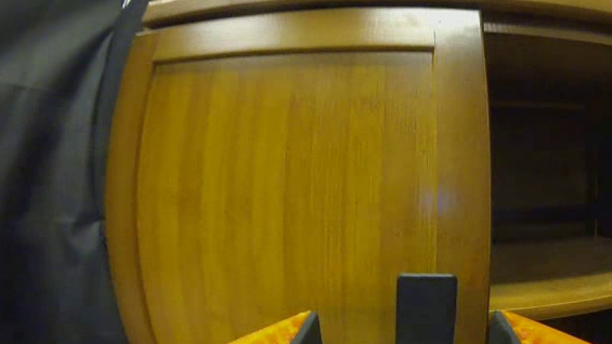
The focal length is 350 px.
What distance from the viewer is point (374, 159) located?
196 millimetres

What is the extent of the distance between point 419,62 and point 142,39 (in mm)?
226

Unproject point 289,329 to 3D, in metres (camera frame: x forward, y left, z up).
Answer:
(0.141, 0.012, -0.079)

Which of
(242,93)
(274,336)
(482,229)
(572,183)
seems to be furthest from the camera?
(572,183)

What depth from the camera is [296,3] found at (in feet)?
0.73

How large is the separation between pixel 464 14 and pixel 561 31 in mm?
80

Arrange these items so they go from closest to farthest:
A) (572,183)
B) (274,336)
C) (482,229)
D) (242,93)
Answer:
(274,336) → (482,229) → (242,93) → (572,183)

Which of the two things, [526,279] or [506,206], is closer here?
[526,279]

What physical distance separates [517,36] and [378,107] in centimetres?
12.4

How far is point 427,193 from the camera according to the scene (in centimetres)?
18.7

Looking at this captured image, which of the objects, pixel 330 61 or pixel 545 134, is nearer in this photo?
pixel 330 61

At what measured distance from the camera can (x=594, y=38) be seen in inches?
6.73

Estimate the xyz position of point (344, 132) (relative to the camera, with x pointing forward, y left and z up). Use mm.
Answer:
(202, -23, 26)

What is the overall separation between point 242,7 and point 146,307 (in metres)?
0.27

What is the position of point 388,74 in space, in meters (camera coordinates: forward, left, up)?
(0.198, -0.048, 0.068)

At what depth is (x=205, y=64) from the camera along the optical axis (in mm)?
232

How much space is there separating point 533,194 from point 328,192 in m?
0.40

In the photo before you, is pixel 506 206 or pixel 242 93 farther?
pixel 506 206

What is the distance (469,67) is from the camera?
18.4cm

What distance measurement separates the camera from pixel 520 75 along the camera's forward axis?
0.29 m

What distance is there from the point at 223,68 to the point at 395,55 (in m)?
0.12

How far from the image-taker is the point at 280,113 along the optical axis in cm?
21.4

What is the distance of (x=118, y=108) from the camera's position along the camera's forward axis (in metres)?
0.25
